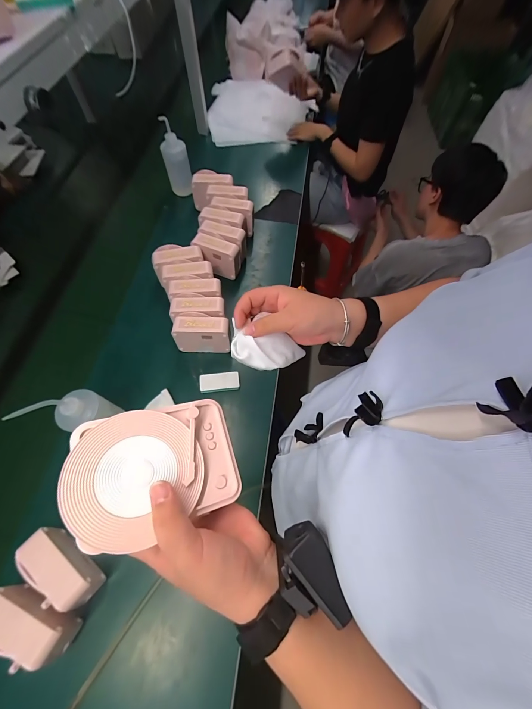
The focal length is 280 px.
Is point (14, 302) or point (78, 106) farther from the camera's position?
point (78, 106)

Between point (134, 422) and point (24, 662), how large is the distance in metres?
0.45

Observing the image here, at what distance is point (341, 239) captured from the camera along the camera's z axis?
141.5 centimetres

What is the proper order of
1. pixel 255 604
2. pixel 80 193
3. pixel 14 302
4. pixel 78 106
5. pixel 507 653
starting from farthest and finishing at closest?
1. pixel 80 193
2. pixel 78 106
3. pixel 14 302
4. pixel 255 604
5. pixel 507 653

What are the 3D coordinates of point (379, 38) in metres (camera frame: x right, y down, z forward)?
(0.316, -0.879, 0.790)

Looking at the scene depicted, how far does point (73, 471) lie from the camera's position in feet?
0.69

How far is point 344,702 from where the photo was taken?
207 millimetres

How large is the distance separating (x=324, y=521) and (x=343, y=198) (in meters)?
1.20

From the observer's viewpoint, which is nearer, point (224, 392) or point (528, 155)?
point (224, 392)

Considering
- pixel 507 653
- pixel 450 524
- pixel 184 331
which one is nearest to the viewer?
pixel 507 653

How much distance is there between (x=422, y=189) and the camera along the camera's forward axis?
989mm

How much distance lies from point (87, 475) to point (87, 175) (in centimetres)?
136.6

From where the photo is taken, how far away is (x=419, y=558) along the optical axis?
17.0 centimetres

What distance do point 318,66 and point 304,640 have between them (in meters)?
1.73

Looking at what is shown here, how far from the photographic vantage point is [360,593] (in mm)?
189

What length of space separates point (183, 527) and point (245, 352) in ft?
0.65

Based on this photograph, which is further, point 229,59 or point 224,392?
point 229,59

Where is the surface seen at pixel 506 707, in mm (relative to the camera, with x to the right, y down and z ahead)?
(105, 154, 124)

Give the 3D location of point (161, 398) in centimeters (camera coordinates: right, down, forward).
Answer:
(-23.5, 9.9, 64.2)

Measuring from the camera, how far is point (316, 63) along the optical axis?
3.824ft

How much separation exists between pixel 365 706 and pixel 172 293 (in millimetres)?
682

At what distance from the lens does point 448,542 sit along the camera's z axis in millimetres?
166

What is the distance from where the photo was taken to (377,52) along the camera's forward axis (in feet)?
2.64
